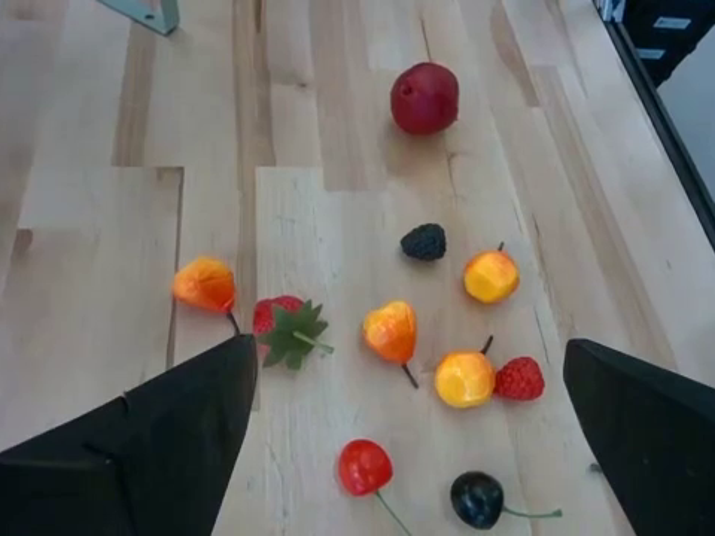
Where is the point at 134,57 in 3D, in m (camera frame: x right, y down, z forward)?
(-0.155, -0.147, 0.340)

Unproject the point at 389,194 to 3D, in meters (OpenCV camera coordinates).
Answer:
(0.021, -0.048, 0.318)

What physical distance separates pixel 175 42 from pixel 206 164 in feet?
0.373

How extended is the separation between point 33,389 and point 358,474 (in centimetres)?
16.2

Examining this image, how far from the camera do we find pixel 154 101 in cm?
32.5

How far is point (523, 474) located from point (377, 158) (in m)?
0.213

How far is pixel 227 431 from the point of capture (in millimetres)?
90

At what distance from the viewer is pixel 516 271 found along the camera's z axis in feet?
0.900

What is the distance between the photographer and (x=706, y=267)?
327 mm

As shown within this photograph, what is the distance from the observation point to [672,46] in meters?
0.594

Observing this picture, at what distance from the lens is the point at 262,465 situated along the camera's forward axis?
0.767 feet

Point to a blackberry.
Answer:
[423,243]

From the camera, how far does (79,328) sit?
0.824 feet

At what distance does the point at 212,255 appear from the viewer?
28.0 centimetres

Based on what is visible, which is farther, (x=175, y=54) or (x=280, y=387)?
(x=175, y=54)

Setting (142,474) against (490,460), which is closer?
(142,474)

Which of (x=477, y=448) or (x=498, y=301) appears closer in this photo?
(x=477, y=448)

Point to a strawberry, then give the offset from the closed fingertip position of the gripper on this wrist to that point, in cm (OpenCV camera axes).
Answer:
[285,322], offset (-4.8, 0.7, 12.8)

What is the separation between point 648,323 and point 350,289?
7.53 inches
